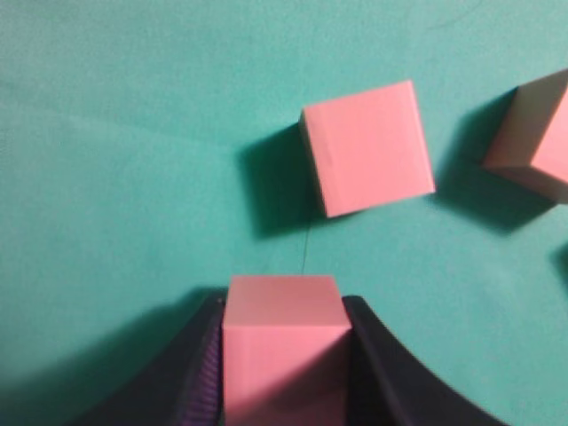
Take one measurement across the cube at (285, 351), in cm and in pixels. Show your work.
Actual size ≈ 2.9 cm
Endpoints: (223, 351), (348, 351)
Size in the image = 348 − 223 = 125 px
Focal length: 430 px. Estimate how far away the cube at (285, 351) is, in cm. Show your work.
Depth = focal length × actual size / size in the image = 430 × 2.9 / 125 = 10.0 cm
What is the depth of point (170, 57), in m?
0.147
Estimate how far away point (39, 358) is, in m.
0.149
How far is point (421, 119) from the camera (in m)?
0.147
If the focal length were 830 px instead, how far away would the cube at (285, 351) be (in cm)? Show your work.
Depth = focal length × actual size / size in the image = 830 × 2.9 / 125 = 19.3 cm
